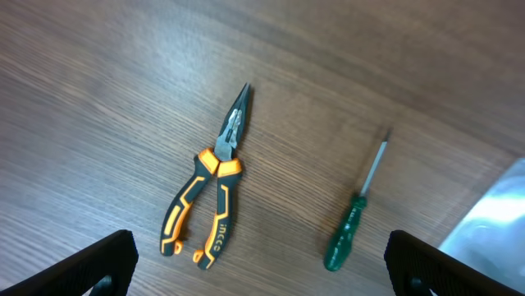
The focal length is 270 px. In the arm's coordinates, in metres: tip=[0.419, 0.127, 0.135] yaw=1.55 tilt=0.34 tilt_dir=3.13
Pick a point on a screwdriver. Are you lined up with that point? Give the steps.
Screwdriver: pixel (340, 247)
Spot straight below the gripper: (263, 167)
Error right in the picture ≈ 0.069 m
Error up in the picture ≈ -0.069 m
Picture right, in the arm's axes = (cos(yaw), sin(yaw)) = (cos(1.55), sin(1.55)) = (0.021, 1.000)
Picture up, in the arm's axes = (-sin(yaw), cos(yaw)) = (-1.000, 0.021)
Move = error right × picture right + error up × picture up = 0.069 × (0.021, 1.000) + (-0.069) × (-1.000, 0.021) = (0.070, 0.068) m
Target = tip + move = (0.419, 0.127) + (0.070, 0.068) = (0.489, 0.195) m
Length of the move = √(0.070² + 0.068²) = 0.098 m
Lined up (within 0.02 m)? 0.098 ≥ 0.02, so no
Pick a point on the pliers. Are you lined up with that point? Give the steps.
Pliers: pixel (210, 160)
Spot straight below the gripper: (263, 167)
Error right in the picture ≈ -0.044 m
Error up in the picture ≈ 0.009 m
Picture right, in the arm's axes = (cos(yaw), sin(yaw)) = (cos(1.55), sin(1.55)) = (0.021, 1.000)
Picture up, in the arm's axes = (-sin(yaw), cos(yaw)) = (-1.000, 0.021)
Move = error right × picture right + error up × picture up = -0.044 × (0.021, 1.000) + 0.009 × (-1.000, 0.021) = (-0.010, -0.044) m
Target = tip + move = (0.419, 0.127) + (-0.010, -0.044) = (0.409, 0.083) m
Length of the move = √((-0.010)² + (-0.044)²) = 0.045 m
Lined up (within 0.02 m)? 0.045 ≥ 0.02, so no
